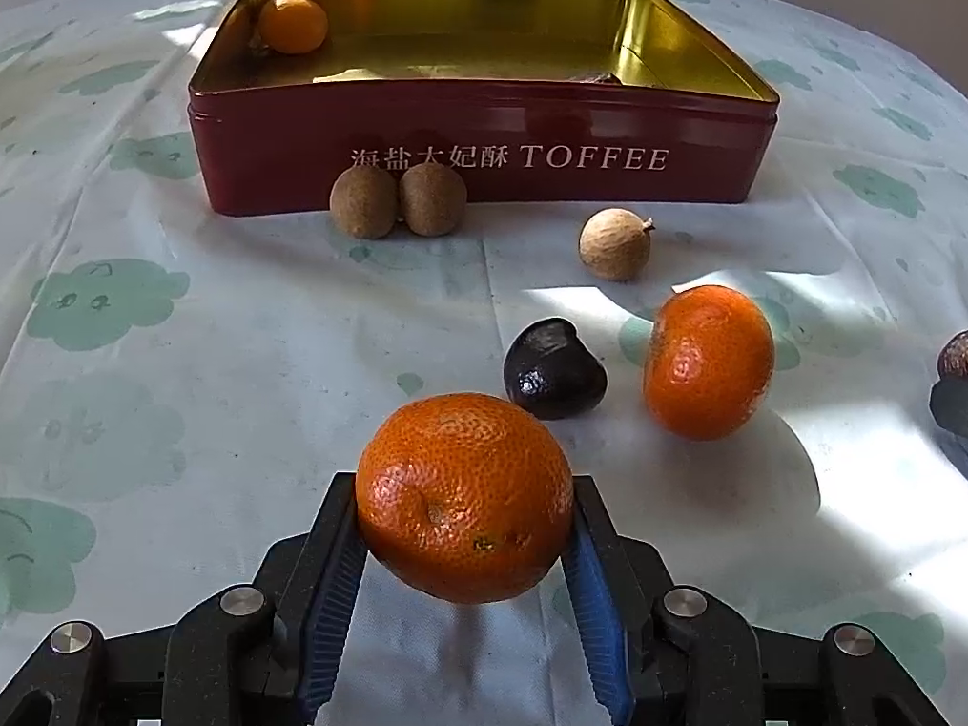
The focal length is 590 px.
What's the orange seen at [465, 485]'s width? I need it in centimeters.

3.9

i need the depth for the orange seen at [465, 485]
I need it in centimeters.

9.7

